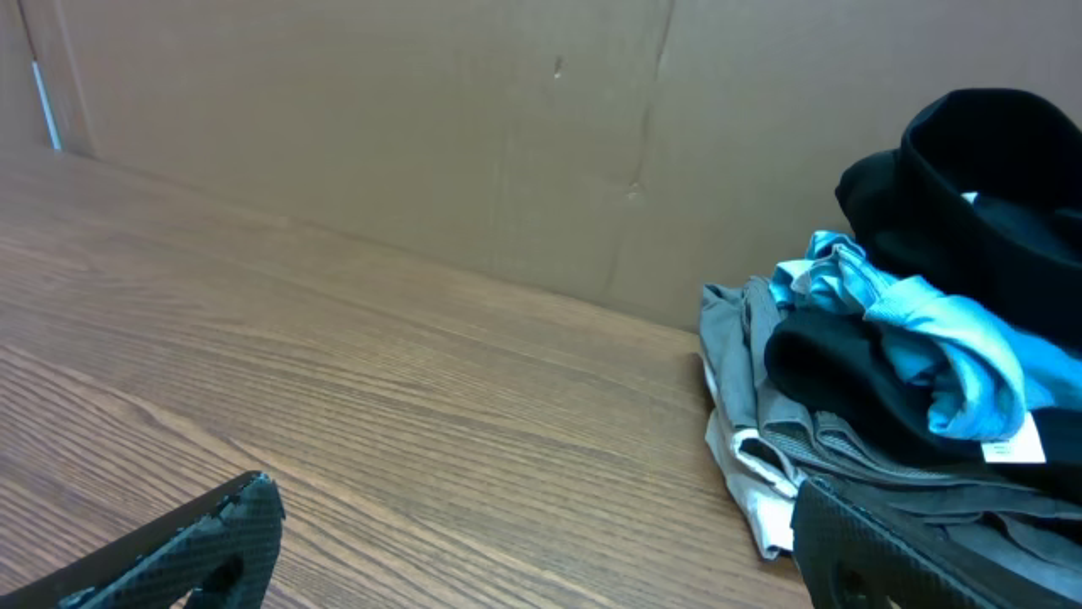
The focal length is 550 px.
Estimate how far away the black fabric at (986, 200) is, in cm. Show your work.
Real size ≈ 12.2 cm
Opposite edges: (949, 292), (1031, 95)
Size in the image = sqrt((1031 - 949)^2 + (292 - 95)^2) = 213 px
Distance from the camera = focal length * real size / size in the image = 550 * 12.2 / 213 = 31.5 cm
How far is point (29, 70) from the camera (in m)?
0.81
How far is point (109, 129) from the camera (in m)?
0.80
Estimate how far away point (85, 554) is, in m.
0.27
